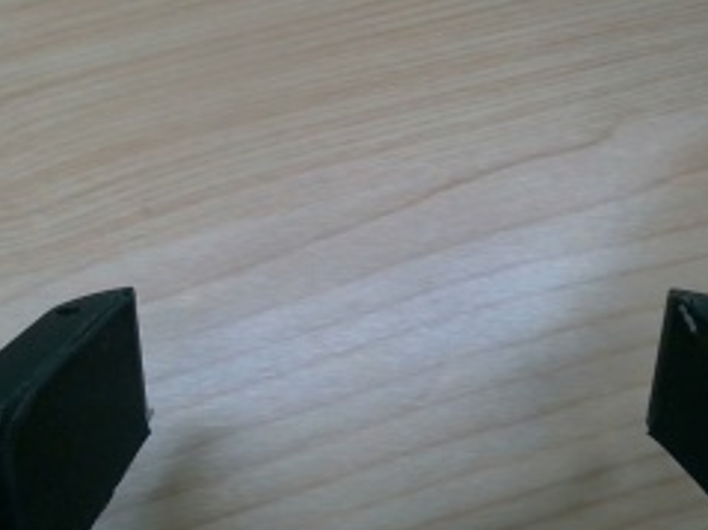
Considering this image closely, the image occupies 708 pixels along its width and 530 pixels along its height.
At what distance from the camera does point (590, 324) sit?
0.124 meters

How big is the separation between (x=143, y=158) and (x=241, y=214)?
0.027 m

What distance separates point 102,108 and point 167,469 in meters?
0.086

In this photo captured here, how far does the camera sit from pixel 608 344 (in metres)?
0.123

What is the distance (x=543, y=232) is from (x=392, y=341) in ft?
0.133

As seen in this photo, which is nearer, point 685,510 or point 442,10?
point 685,510

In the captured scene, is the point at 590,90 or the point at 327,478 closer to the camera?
the point at 327,478

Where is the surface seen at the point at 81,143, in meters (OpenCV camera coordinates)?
(-0.061, -0.027, 0.142)

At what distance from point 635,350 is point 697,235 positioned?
3.2 centimetres

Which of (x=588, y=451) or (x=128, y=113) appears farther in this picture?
(x=128, y=113)

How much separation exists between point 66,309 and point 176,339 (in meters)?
0.037

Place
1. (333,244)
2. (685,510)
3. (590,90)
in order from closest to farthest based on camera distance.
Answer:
(685,510) < (333,244) < (590,90)

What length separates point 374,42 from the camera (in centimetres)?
16.1

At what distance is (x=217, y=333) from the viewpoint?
12.1cm

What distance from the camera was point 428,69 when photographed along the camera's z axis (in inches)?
6.19

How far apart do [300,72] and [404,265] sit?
2.25 inches

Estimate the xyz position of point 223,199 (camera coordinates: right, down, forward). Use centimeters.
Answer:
(-2.8, -1.4, 13.6)

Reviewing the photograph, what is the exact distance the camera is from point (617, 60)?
0.527ft

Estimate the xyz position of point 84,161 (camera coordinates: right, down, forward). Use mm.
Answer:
(-59, -23, 140)

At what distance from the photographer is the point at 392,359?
12.0cm

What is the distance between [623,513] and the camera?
10.7cm

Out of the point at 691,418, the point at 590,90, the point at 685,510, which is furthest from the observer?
the point at 590,90

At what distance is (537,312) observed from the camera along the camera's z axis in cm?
12.6
